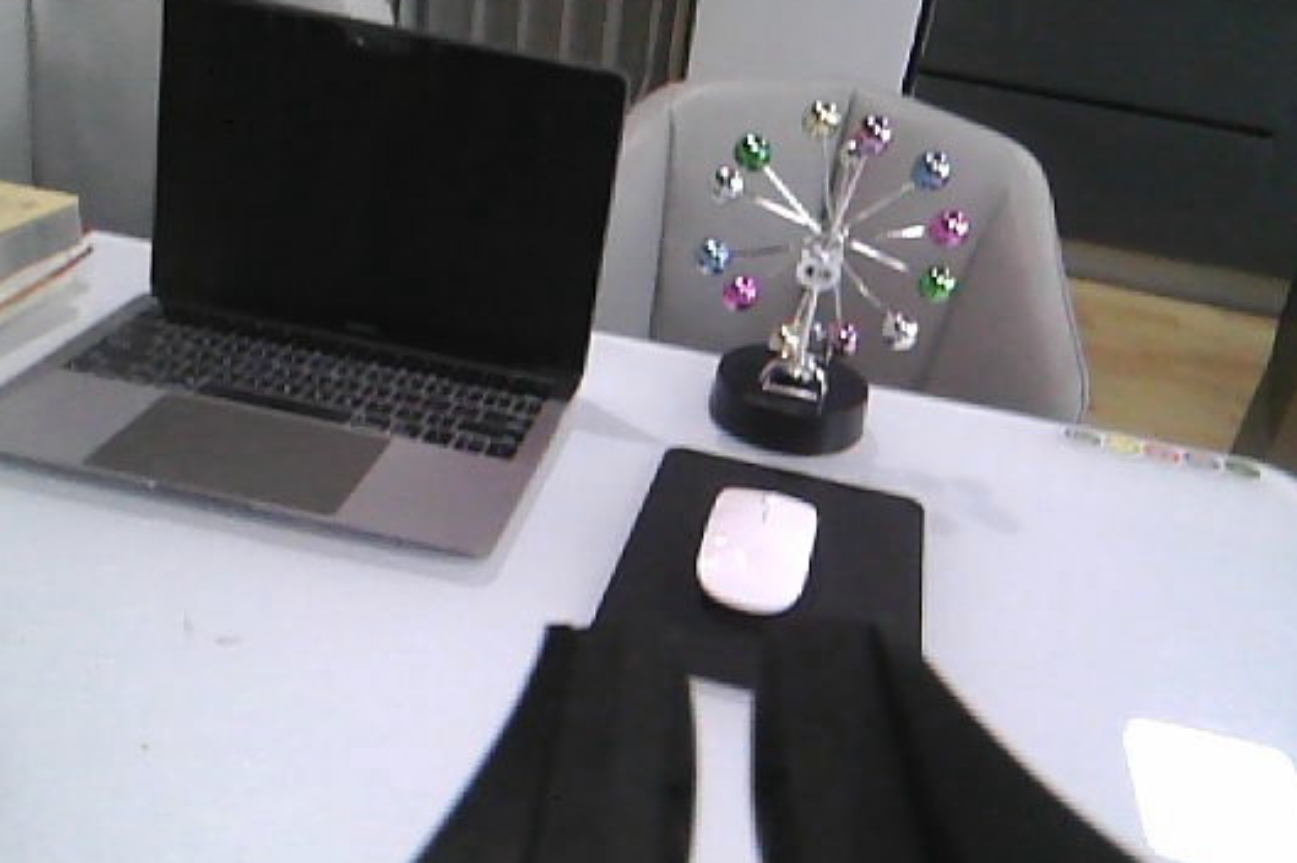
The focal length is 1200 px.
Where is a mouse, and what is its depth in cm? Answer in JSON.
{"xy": [756, 550], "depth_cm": 63.5}
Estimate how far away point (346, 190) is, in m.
0.78
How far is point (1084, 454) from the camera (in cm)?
83.2
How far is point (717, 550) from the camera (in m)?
0.63
